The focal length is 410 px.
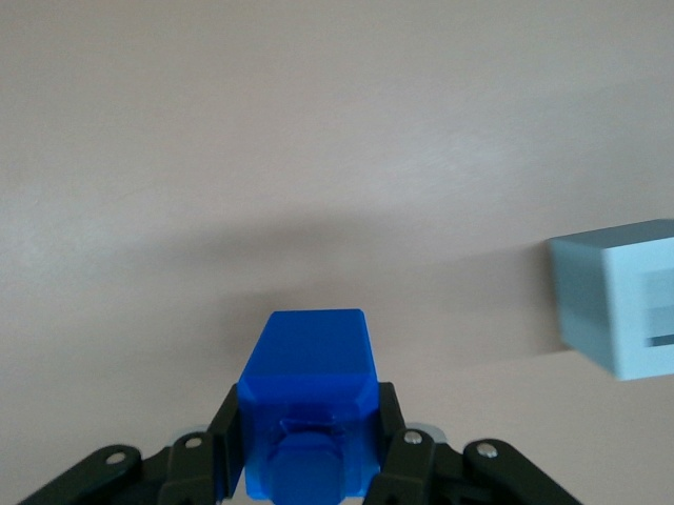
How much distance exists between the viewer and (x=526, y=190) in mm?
332

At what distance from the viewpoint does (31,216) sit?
35.1 centimetres

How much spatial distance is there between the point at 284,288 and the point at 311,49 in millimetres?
198

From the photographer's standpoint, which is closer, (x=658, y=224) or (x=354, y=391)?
(x=354, y=391)

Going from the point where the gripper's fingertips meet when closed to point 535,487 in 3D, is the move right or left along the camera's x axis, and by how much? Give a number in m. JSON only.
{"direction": "right", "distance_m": 0.051}

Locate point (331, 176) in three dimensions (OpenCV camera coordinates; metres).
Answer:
(-0.009, -0.064, 0.337)

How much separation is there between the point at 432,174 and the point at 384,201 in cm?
4.5

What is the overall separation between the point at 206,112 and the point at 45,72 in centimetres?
14.0

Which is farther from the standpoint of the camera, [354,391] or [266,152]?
[266,152]

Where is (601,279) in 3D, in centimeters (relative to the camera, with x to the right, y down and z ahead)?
(17.3, 1.7, 26.7)

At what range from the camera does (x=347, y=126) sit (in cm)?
33.1

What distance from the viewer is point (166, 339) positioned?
360 millimetres

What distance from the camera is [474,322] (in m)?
0.35

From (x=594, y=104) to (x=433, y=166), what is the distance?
13.6cm

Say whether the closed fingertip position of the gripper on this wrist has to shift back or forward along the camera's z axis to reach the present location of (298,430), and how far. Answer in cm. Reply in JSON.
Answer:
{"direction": "back", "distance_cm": 3.2}

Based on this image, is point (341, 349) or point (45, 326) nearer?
point (341, 349)

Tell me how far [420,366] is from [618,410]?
0.584 ft

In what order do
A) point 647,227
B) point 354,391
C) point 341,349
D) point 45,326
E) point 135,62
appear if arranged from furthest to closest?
point 45,326 → point 135,62 → point 647,227 → point 341,349 → point 354,391

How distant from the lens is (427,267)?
34.3 centimetres

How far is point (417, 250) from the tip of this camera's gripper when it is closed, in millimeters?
208

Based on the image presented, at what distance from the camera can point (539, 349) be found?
0.35m

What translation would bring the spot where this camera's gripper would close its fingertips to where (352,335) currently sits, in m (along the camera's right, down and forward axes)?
(0.014, -0.020, 0.009)

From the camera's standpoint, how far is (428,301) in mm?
347

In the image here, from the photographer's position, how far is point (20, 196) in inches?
13.76

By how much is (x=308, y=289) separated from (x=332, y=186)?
90 mm

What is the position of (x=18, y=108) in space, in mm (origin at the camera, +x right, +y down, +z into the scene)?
(-273, -122, 340)

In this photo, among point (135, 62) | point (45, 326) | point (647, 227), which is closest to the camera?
point (647, 227)
